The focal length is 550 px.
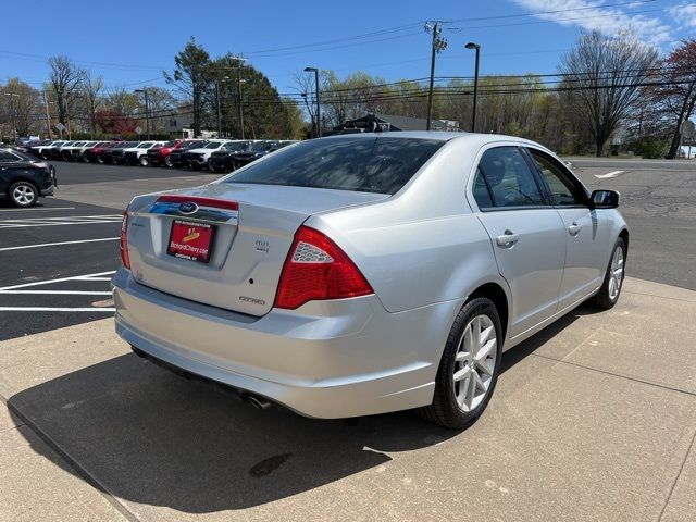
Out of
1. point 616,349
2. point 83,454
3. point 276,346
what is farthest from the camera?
point 616,349

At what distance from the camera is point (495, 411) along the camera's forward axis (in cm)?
328

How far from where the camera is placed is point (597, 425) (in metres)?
3.11

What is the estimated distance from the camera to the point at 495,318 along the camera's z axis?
3.11m

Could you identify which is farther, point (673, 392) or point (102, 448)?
point (673, 392)

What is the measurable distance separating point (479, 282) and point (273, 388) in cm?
121

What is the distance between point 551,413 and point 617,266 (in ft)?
8.98

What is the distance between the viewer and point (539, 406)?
131 inches

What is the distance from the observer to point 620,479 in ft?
8.58

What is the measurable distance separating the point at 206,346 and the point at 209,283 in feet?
0.96

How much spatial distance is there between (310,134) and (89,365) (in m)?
65.6

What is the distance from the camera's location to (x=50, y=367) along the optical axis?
3.79m

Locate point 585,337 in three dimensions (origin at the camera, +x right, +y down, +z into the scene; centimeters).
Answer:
(197, 64, 459)

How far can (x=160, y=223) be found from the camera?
112 inches

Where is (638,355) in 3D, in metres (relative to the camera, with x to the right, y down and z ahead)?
(2.21, 0.71, 4.19)

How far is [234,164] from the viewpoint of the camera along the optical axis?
97.2 ft

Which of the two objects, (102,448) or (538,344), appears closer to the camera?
(102,448)

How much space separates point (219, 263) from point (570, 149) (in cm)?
7998

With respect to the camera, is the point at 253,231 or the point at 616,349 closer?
the point at 253,231

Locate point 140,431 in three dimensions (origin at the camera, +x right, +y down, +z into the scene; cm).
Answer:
(-112, 92, 298)

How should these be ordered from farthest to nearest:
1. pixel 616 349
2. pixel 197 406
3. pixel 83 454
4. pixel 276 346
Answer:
pixel 616 349
pixel 197 406
pixel 83 454
pixel 276 346

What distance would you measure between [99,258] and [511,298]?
20.1 feet

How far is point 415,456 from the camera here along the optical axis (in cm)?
279
